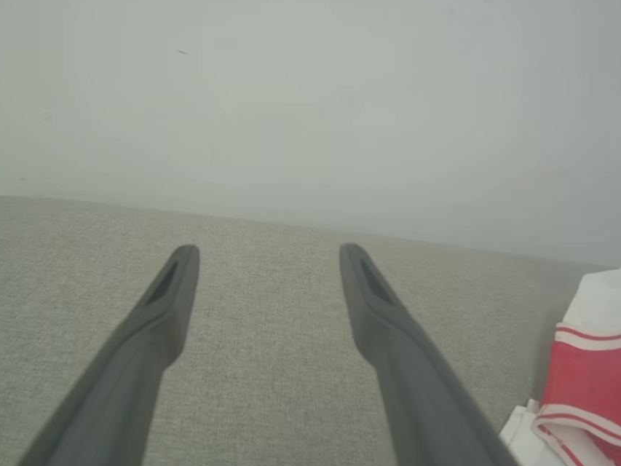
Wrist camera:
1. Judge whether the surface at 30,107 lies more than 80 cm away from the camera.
No
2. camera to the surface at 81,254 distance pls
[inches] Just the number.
12.1
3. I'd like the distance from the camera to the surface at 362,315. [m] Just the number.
0.083
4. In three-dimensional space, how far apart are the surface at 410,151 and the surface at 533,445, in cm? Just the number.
45.4
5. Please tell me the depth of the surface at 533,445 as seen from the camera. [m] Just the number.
0.226
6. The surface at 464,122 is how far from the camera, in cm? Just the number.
57.7
